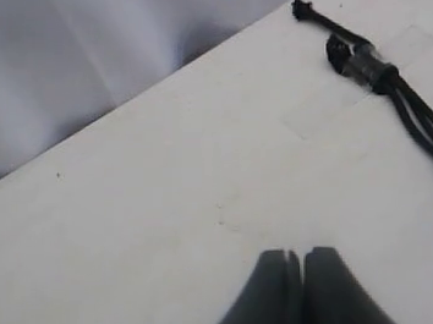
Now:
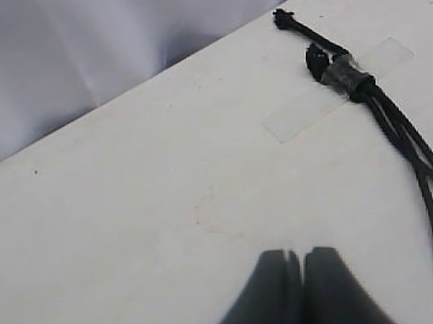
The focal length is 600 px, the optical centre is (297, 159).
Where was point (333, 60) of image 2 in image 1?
[354, 51]
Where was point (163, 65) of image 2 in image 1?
[181, 61]
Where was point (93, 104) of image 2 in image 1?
[113, 104]
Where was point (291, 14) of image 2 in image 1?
[310, 4]
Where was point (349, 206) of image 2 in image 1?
[374, 202]
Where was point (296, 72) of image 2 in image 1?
[317, 65]
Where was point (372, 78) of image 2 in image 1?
[395, 69]
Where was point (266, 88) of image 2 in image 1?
[285, 82]
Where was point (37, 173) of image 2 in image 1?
[58, 175]
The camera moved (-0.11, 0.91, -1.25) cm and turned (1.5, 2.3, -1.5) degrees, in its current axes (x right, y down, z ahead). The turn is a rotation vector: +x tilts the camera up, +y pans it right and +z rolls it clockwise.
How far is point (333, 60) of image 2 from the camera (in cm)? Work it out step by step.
Match in image 1: (354, 51)
Lens distortion: small
With the camera's turn undone = (354, 51) rotated by (-1.5, -2.3, 1.5) degrees = (332, 69)
Disparity in y = 69 - 60 = 9 px, too small to triangulate
Depth ≈ 51.1 cm
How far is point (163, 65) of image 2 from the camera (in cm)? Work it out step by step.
Match in image 1: (181, 61)
Lens distortion: small
With the camera's turn undone = (181, 61) rotated by (-1.5, -2.3, 1.5) degrees = (159, 73)
Disparity in y = 73 - 65 = 8 px, too small to triangulate
Depth ≈ 54.8 cm
